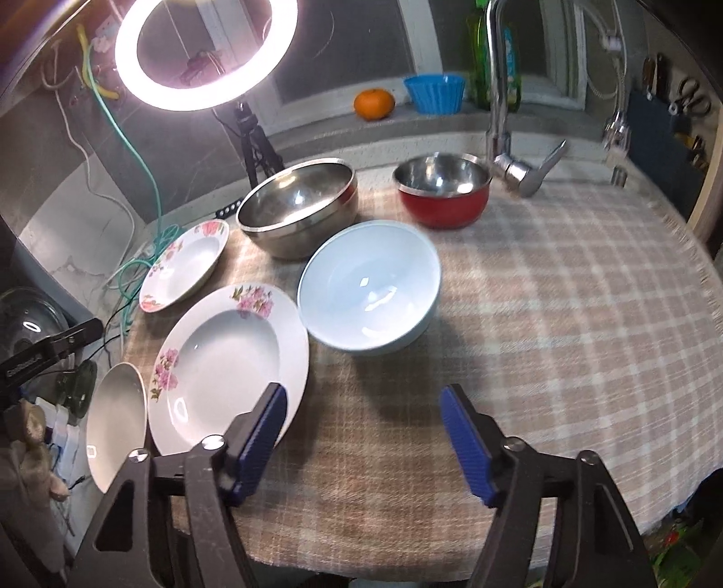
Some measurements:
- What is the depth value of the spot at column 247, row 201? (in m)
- Approx. 0.349 m
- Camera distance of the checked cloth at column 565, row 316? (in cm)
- Approx. 22.3 cm
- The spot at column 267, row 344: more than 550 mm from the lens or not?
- No
